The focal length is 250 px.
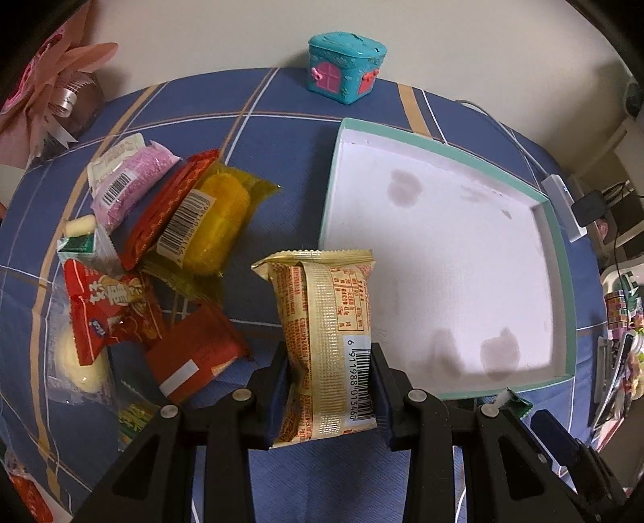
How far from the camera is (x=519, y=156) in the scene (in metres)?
0.282

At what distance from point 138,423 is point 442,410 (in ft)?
0.607

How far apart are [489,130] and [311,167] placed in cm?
33.4

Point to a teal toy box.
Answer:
[346, 68]

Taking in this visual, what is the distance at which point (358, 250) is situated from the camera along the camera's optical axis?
116mm

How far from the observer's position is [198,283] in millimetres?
153

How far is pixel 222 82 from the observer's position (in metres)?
0.254

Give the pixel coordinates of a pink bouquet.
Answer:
(48,81)

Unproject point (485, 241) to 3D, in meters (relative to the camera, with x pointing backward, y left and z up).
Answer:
(-0.211, -0.162, 0.041)

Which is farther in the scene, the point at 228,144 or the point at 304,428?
the point at 228,144

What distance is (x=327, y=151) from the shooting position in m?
0.220

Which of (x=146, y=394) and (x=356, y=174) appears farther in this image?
(x=356, y=174)

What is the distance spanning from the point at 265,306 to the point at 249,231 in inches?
2.42

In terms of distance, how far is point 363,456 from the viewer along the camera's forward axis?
146 millimetres

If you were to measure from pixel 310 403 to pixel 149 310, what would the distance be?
13.0 centimetres

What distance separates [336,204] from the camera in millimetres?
200

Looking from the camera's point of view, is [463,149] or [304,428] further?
[463,149]

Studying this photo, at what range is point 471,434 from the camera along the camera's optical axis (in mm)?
60

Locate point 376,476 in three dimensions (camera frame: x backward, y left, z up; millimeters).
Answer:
(-142, -38, -147)
